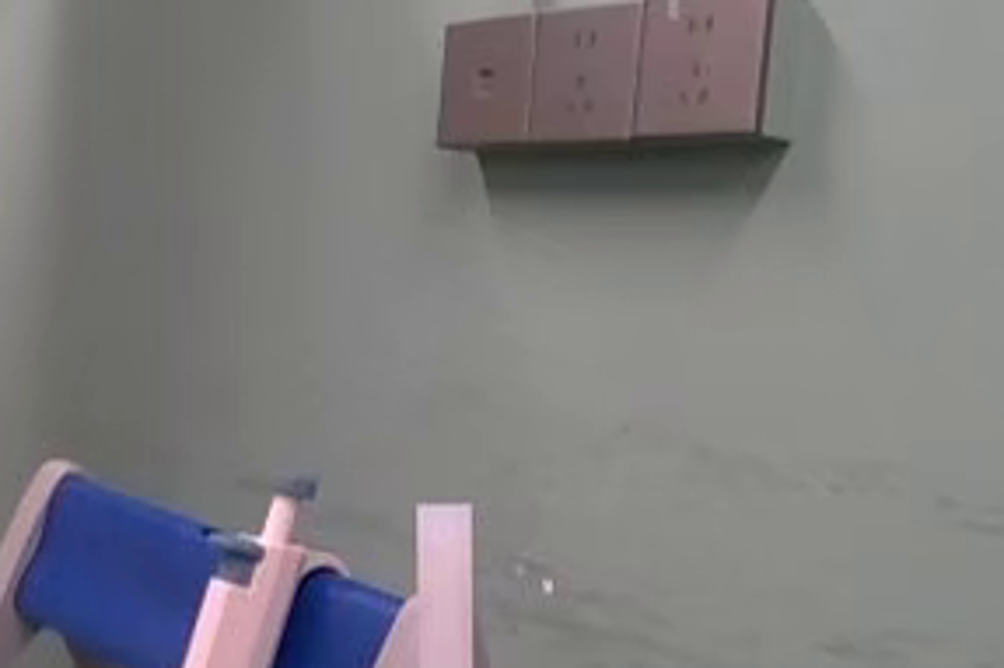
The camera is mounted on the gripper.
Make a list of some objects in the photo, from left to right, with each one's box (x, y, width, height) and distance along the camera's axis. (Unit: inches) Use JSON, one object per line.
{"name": "wall power socket", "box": [437, 14, 102, 136], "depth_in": 36.0}
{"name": "wall power socket", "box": [528, 0, 116, 143], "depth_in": 33.5}

